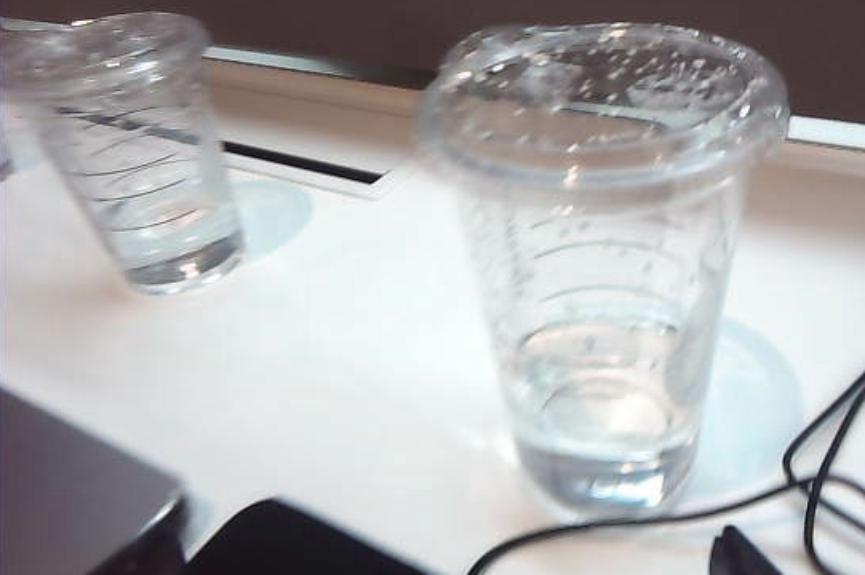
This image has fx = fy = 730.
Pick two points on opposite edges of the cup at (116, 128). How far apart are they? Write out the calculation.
Real size: about 13.9 cm
Opposite edges: (97, 19), (145, 292)
Size in the image = sqrt((145 - 97)^2 + (292 - 19)^2) = 277 px
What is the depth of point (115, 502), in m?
0.26
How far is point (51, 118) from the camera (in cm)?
32.0
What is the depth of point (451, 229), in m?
0.42
